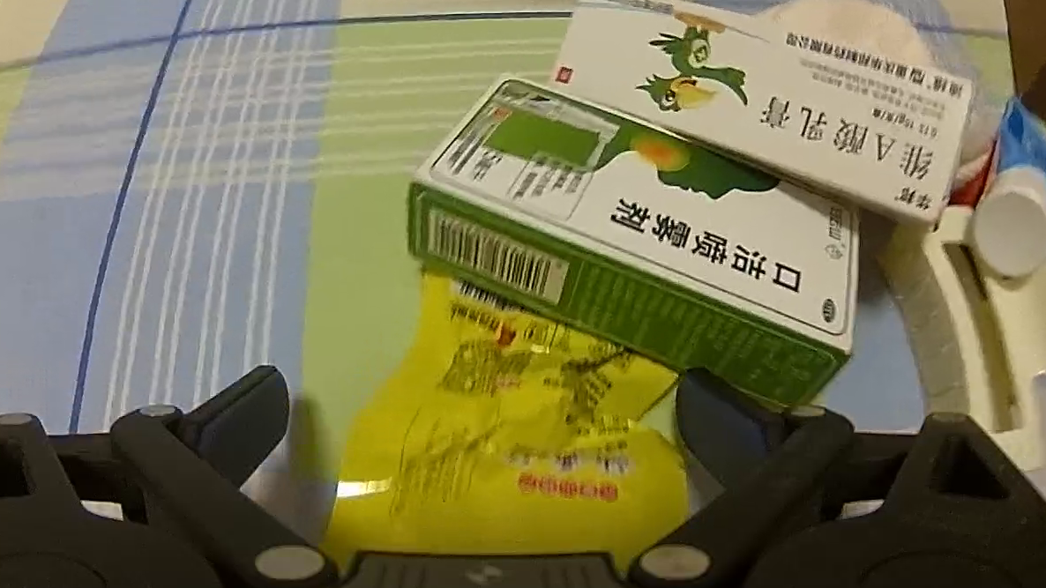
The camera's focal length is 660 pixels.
Operator: Would the robot find the green medicine box near x=622, y=229 too wide for its fingers, which open to 4 cm?
Robot: yes
Operator: Imagine sliding the green medicine box near x=622, y=229 to where the yellow packet near x=504, y=435 is: how far left/right, up/down and forward/back does it go, by the camera's axes?
Robot: left: 3 cm, then down: 5 cm, then back: 0 cm
